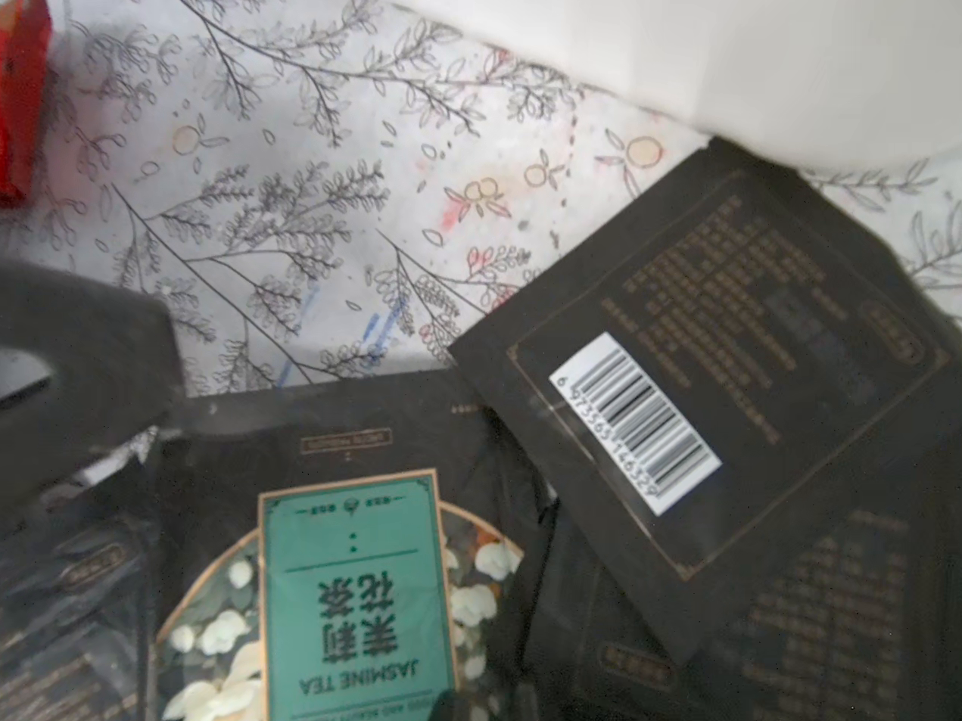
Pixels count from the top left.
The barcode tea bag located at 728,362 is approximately 3.3 in in width.
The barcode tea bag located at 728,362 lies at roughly 4.2 in from the camera.
